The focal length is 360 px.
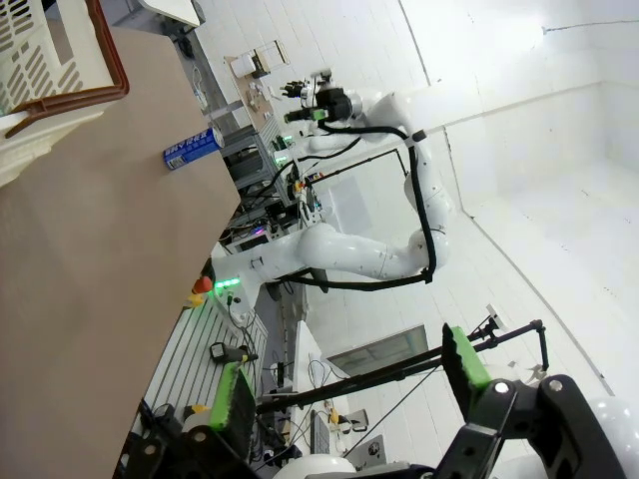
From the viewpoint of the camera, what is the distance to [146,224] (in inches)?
23.42

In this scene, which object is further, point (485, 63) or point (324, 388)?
point (485, 63)

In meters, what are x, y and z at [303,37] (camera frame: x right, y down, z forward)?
(-0.196, -2.472, 3.778)

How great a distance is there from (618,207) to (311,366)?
14.671 ft

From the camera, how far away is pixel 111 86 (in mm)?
258

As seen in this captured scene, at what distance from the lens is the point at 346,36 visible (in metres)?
3.759

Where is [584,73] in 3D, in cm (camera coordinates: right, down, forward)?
(376.1, -246.3, 370.7)

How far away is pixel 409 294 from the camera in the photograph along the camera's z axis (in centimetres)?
394.8

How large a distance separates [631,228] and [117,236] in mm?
4728

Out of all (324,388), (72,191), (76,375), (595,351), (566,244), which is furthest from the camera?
(566,244)

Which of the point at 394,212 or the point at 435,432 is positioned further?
the point at 394,212

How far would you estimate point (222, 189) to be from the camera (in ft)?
3.330

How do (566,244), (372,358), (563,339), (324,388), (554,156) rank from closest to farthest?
(324,388) → (372,358) → (563,339) → (566,244) → (554,156)

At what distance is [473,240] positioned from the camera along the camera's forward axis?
165.88 inches

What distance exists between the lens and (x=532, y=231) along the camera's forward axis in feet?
12.690

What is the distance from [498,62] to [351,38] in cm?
189.8

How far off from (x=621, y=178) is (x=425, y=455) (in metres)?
4.562

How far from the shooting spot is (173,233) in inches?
26.88

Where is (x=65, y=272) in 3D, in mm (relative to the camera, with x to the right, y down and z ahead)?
(-322, 33, 378)

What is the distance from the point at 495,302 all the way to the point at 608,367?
1359 millimetres

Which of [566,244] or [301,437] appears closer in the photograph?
[301,437]

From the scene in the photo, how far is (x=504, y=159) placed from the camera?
446.2 cm

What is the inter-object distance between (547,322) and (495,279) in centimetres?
83.9
